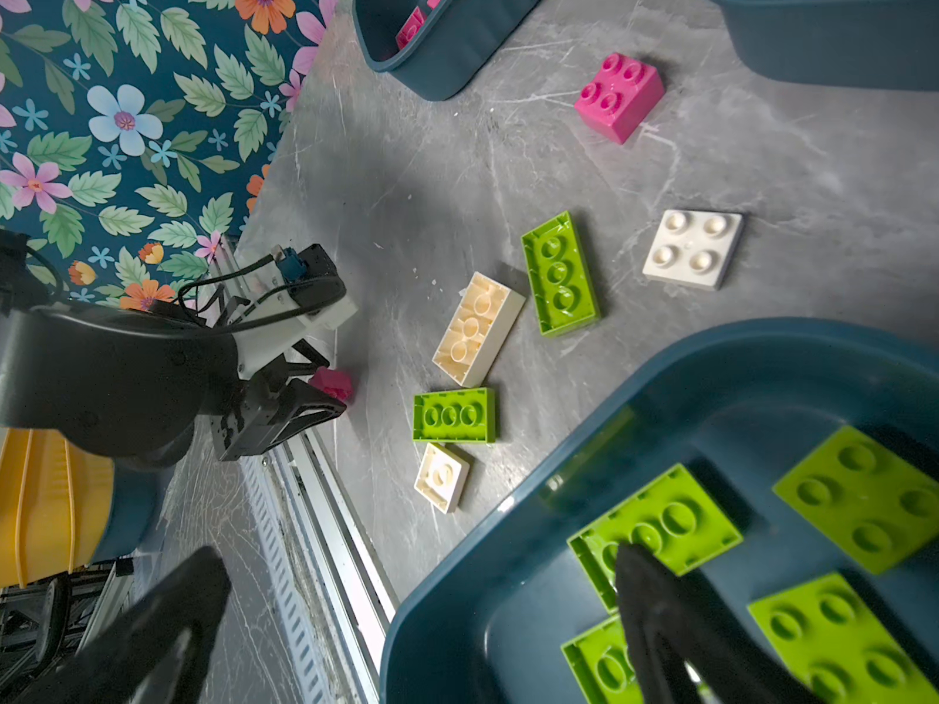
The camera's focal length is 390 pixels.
Q: If a curtain were drawn across the photo starting from the right edge, would the green brick at (853, 487) be hidden before the centre is?
A: yes
Q: Which half of the frame is the worse place to drop a tool that must not touch the white lego at (696, 238), left or right?
A: right
Q: Scanning sideways across the image, starting from which edge, left or right, would the green brick at (853, 487) turn up later?
A: left
